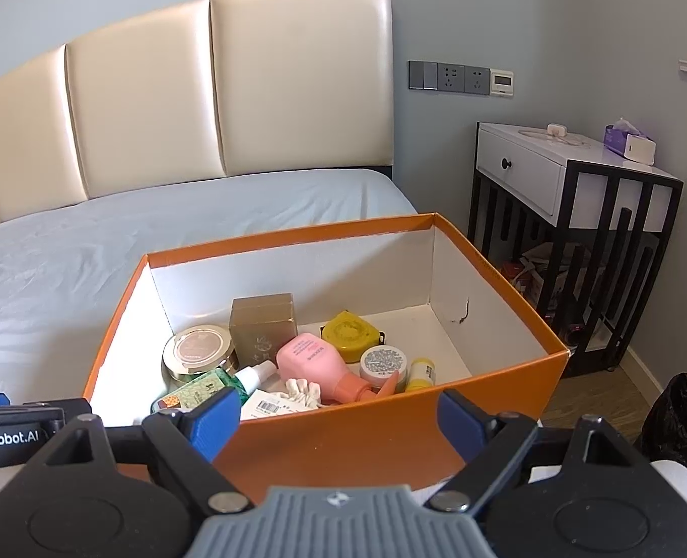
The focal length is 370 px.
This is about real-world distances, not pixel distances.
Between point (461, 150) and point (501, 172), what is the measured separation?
208 mm

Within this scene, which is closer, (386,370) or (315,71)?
(386,370)

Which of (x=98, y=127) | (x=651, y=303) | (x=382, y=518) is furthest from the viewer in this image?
(x=98, y=127)

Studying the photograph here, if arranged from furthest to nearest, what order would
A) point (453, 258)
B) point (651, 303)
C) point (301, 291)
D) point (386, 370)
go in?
point (651, 303)
point (301, 291)
point (453, 258)
point (386, 370)

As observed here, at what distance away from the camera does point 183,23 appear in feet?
2.462

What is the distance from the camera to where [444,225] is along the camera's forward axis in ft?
1.151

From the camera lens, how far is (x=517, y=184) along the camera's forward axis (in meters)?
0.822

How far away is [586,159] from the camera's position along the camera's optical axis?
624 mm

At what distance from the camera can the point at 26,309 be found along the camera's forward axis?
18.52 inches

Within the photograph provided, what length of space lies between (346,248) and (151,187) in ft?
2.798

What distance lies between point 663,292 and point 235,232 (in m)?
1.036

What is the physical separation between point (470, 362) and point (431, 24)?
3.211ft

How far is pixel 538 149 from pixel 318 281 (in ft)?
2.028

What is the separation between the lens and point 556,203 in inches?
26.33

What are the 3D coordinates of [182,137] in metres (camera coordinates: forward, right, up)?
(0.914, -0.436, 0.390)

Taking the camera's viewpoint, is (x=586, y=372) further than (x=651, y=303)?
Yes

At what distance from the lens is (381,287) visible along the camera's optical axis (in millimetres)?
400

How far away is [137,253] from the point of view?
61.1cm

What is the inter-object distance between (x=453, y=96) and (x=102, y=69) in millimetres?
1006

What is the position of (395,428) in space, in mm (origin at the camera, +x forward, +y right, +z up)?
(187, 27, -78)

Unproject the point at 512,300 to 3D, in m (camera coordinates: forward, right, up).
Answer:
(0.250, 0.120, -0.014)

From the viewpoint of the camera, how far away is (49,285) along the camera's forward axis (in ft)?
1.754

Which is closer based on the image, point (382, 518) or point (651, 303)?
point (382, 518)
